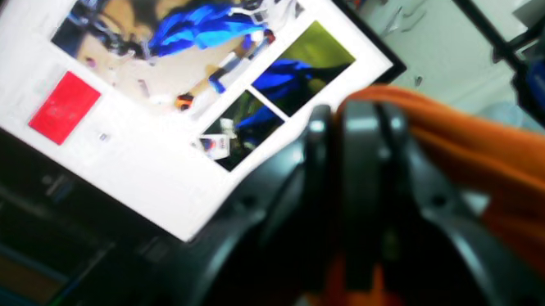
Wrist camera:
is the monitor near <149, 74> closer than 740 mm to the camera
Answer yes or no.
Yes
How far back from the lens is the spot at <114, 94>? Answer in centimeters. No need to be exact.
About 51 cm.
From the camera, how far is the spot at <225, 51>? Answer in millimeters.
Close to 474 mm.
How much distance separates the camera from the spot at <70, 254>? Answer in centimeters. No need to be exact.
Approximately 61 cm.
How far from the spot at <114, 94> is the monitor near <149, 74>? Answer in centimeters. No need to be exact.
Approximately 5 cm.
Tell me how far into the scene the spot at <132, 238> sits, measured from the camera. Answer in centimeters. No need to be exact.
Roughly 60 cm.
